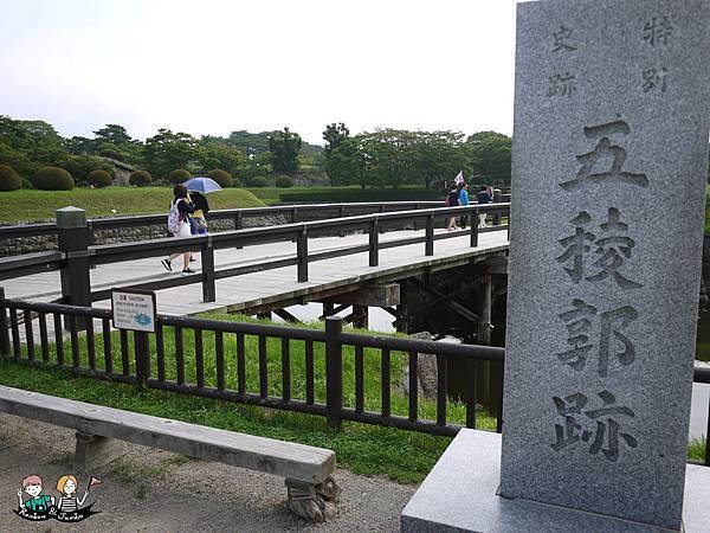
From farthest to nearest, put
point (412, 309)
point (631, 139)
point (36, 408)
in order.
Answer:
point (412, 309), point (36, 408), point (631, 139)

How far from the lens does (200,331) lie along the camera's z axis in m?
5.18

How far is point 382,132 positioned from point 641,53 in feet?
154

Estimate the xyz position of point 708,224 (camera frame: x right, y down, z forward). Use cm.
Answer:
(1871, -223, 3278)

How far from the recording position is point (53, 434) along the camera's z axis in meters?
4.78

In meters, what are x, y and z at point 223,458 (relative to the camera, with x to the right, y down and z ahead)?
(-0.78, 1.14, 3.67)

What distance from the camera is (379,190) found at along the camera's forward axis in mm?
49906

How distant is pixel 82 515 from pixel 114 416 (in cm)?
69

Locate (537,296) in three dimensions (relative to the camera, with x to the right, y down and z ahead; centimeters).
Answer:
(85, 14, 287)

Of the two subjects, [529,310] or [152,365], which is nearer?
[529,310]

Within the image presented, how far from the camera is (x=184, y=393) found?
5340 mm

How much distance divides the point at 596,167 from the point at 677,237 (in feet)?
1.44

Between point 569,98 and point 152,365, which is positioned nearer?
point 569,98

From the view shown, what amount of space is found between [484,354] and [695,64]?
229 cm

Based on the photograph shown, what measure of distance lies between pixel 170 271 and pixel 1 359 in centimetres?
454

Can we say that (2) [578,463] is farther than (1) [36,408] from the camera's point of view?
No

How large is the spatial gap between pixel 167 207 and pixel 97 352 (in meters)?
24.0

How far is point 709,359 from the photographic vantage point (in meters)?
15.9

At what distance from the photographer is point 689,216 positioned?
8.39 ft

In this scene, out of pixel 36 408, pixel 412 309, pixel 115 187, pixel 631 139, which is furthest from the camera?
pixel 115 187

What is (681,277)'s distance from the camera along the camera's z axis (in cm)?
259

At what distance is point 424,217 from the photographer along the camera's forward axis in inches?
491

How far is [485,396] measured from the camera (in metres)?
11.9
